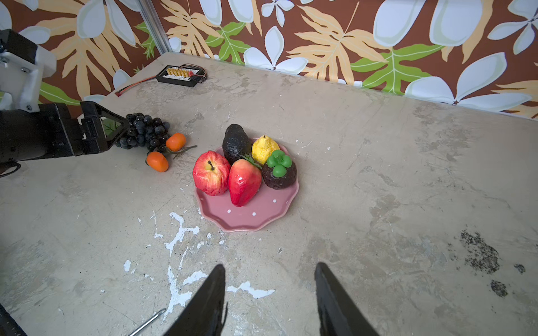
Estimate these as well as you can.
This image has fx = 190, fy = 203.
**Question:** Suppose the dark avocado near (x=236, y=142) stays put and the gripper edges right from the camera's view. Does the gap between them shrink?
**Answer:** no

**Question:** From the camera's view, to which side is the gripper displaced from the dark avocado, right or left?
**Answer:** right

